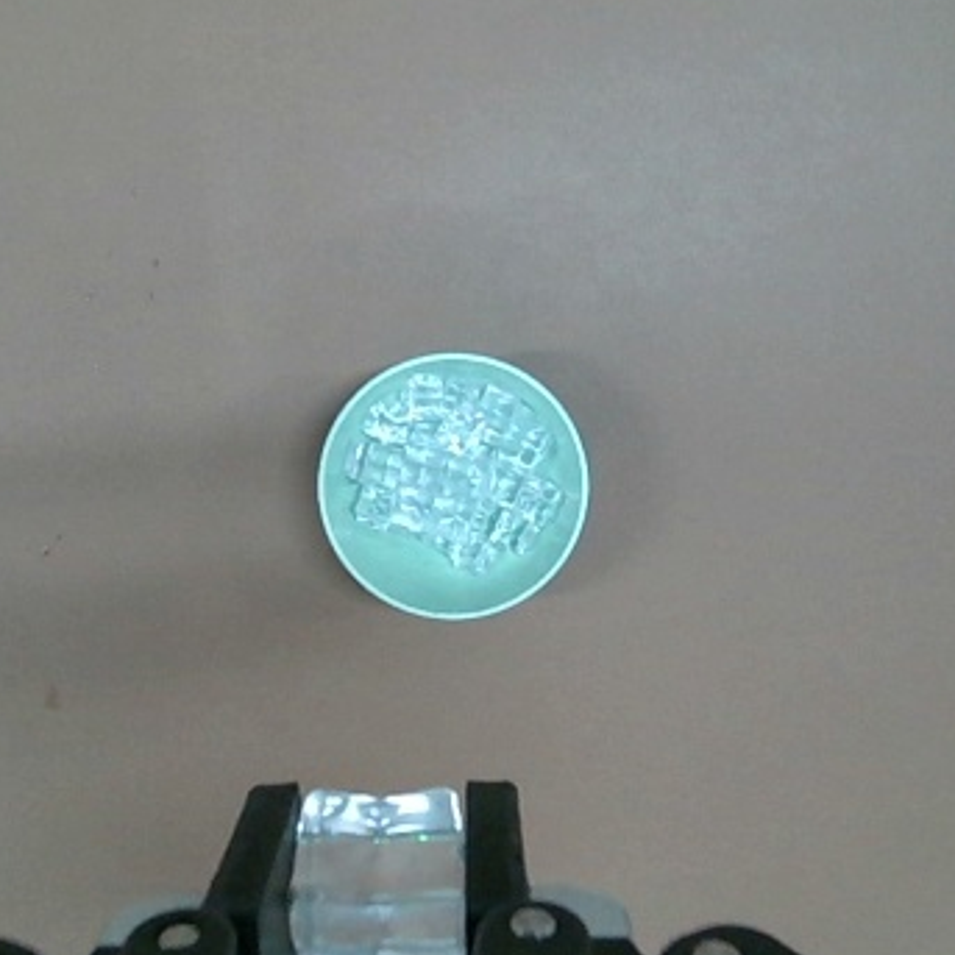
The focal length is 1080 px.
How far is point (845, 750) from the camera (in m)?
0.614
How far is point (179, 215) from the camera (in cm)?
57.1
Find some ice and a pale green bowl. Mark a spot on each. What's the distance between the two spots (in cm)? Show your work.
Ice: at (380, 856), depth ≈ 14.0 cm
Pale green bowl: at (399, 569), depth ≈ 56.6 cm
Offset across the image ≈ 2.0 cm
Depth offset = 56.6 - 14.0 = 42.6 cm
Distance = √(offset across the image² + depth offset²) = √(2.0² + 42.6²) = 42.6 cm
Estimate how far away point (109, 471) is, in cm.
59.0
